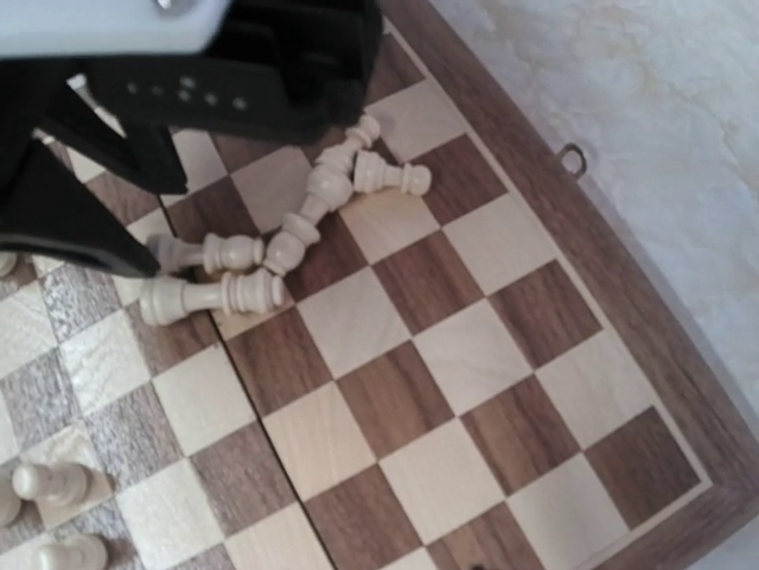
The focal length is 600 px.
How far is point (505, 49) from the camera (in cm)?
27.6
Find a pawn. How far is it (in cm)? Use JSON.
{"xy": [375, 175], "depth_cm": 21.4}
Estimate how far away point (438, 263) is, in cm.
21.4
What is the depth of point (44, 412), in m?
0.20
